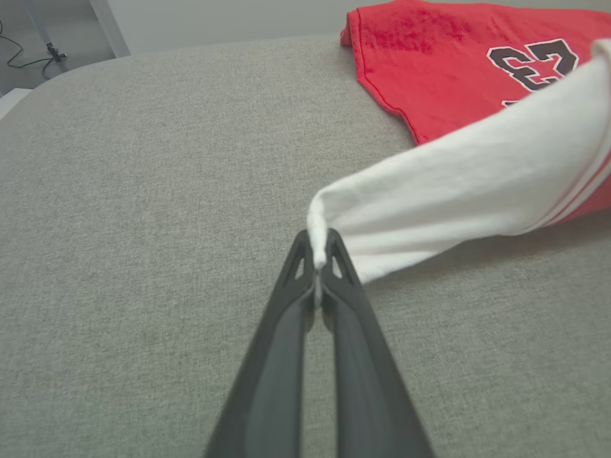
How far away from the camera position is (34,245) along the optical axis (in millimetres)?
174

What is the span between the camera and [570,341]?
0.136 metres

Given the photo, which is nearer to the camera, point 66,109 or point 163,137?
point 163,137

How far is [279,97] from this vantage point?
252 millimetres

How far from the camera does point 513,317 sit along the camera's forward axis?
143 mm

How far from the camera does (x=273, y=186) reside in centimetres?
19.1

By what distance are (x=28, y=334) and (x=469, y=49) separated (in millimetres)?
364

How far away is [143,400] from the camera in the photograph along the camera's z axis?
128mm

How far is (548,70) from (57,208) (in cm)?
37.4

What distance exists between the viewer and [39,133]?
24.5 centimetres

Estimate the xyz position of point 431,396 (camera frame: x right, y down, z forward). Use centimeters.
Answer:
(5.1, 6.9, 12.7)

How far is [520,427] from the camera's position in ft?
0.393

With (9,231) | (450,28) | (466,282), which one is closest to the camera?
(466,282)

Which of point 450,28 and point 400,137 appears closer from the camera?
point 400,137

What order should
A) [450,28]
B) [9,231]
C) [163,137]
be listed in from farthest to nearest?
[450,28]
[163,137]
[9,231]

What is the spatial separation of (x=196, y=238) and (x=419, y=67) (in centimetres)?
22.5

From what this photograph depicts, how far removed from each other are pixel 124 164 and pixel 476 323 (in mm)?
231

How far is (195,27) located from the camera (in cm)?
51.9

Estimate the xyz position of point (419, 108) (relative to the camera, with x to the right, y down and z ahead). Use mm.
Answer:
(82, -87, 220)

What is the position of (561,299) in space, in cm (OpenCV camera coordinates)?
(12.3, 3.4, 14.7)

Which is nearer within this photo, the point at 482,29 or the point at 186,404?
the point at 186,404

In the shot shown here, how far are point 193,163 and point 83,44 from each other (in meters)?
1.307

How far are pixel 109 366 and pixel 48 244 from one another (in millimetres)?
88
